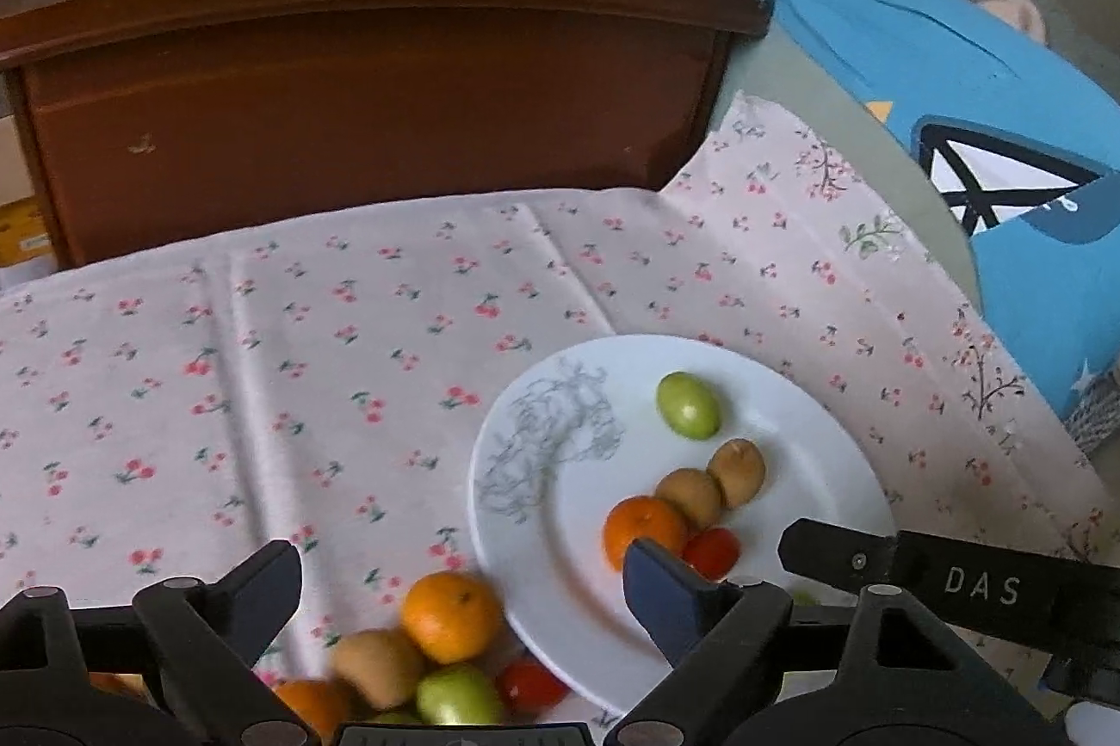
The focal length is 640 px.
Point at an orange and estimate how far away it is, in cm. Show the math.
Pixel: (451, 613)
Edge pixels: (418, 581), (486, 649)
Apparent size = √((486 − 418)² + (649 − 581)²) = 96 px
Actual size ≈ 3.4 cm
Distance = focal length × actual size ÷ apparent size = 640 × 3.4 ÷ 96 = 22.7 cm
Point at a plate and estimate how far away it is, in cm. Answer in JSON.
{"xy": [575, 439], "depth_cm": 29.0}
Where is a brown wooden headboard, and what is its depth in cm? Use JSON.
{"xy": [427, 54], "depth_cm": 32.7}
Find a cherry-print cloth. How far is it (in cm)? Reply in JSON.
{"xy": [102, 431], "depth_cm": 27.1}
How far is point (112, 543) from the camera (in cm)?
23.6
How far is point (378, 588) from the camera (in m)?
0.240
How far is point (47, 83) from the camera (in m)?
0.259
